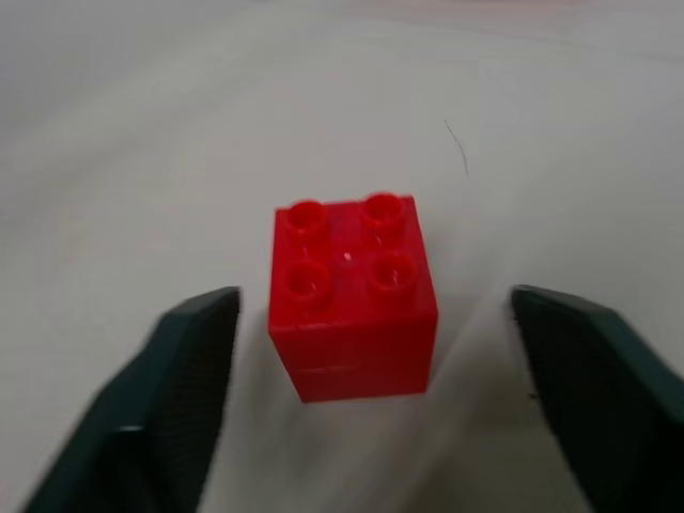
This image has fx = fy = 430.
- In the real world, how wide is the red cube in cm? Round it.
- Roughly 3 centimetres
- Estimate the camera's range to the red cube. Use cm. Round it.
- Roughly 7 centimetres
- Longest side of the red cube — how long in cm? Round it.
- Roughly 4 centimetres
